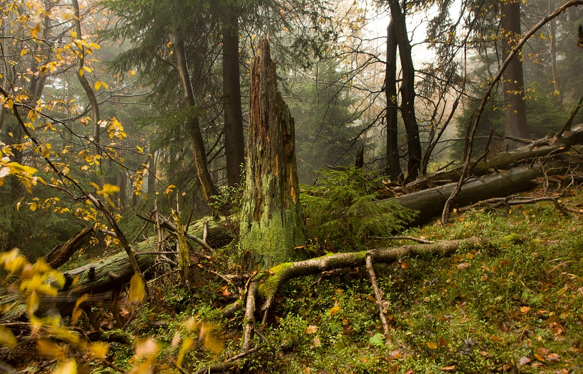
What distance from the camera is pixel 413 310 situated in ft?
11.0

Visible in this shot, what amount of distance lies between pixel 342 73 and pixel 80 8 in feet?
37.6

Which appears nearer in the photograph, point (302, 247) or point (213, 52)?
point (302, 247)

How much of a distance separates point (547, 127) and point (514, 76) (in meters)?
4.54

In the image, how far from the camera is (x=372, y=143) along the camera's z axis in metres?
20.5

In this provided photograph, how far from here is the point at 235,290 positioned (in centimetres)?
402

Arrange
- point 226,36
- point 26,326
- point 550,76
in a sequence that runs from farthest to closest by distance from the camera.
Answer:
point 550,76 → point 226,36 → point 26,326

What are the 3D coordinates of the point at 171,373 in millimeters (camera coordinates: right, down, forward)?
(-1044, 1613, 2744)

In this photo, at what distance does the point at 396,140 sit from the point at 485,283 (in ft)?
20.5

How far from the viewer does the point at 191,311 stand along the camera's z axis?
3879mm

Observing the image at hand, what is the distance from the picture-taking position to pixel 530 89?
372 inches

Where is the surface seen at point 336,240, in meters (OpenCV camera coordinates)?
(0.69, 0.83, 4.92)

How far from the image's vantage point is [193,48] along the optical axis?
10039mm

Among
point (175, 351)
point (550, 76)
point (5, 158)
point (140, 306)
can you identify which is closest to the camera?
point (5, 158)

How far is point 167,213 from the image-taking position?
10.1m

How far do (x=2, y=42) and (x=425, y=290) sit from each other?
8285mm

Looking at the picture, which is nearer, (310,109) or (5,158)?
(5,158)

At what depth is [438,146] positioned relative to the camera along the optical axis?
3052 cm

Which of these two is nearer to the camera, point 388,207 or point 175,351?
point 175,351

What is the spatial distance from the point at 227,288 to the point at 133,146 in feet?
63.6

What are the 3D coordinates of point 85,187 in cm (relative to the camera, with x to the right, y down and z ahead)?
(-703, 3, 1079)

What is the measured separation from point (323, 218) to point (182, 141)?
233 inches

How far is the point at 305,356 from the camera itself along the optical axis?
293 centimetres
